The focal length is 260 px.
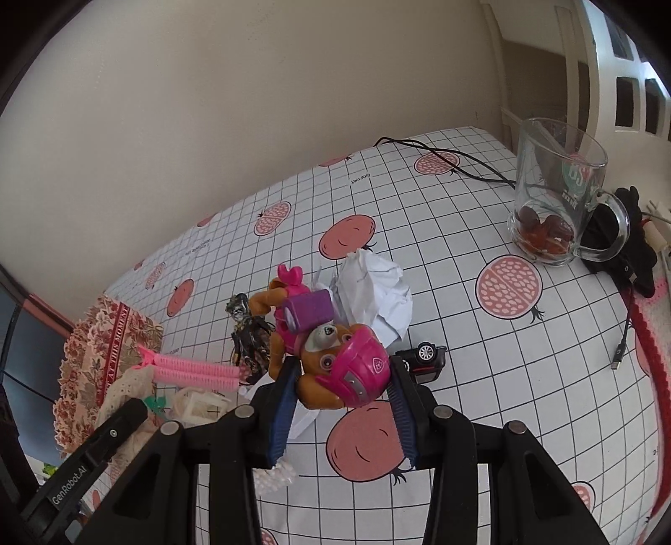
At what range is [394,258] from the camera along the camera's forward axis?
255mm

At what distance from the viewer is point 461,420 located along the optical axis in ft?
0.238

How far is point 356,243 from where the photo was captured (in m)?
0.284

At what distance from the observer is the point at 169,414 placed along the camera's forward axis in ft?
0.832

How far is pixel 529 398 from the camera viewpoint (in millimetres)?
144

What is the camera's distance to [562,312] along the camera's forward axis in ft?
0.529

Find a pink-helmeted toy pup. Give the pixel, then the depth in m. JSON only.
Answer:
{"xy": [335, 356], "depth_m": 0.101}

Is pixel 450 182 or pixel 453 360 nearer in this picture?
pixel 453 360

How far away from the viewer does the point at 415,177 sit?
31.1 cm

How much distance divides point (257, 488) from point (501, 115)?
689 mm

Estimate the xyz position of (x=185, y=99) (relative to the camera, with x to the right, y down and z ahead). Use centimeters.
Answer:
(-29.1, -37.0, 31.0)

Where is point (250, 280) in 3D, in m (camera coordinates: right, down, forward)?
(-0.116, -0.020, 0.319)

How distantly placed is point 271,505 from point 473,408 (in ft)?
0.616

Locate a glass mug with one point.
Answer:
(553,206)

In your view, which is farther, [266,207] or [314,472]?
[266,207]

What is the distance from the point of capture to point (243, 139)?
41.1 cm

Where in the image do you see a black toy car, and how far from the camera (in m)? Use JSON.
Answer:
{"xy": [424, 356], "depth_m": 0.162}

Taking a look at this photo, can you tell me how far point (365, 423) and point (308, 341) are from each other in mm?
112

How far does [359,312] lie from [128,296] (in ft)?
2.082

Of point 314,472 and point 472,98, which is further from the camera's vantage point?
point 472,98
